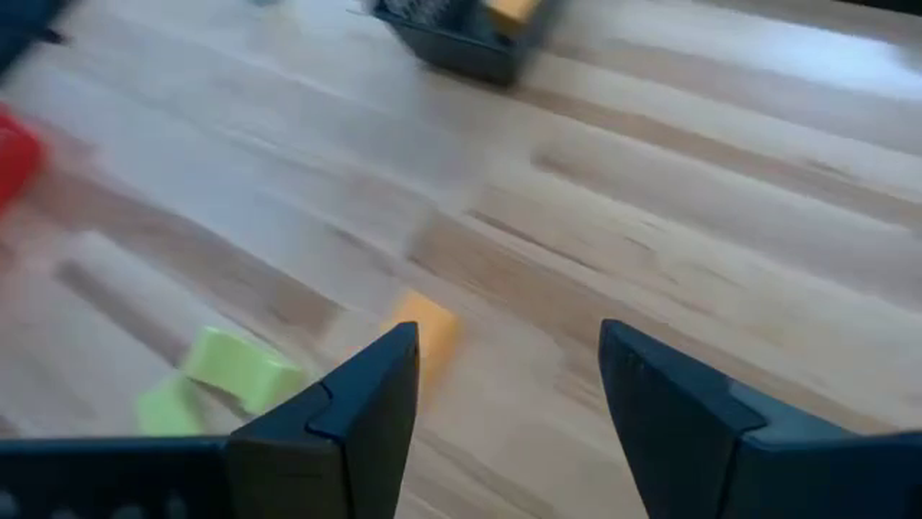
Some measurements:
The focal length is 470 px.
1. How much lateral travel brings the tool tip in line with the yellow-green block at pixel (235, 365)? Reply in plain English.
Just about 15.2 cm to the left.
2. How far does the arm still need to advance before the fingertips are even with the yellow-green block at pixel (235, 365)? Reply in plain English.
Looks like 14.2 cm.
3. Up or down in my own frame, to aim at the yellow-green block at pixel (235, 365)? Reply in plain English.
I'd say down.
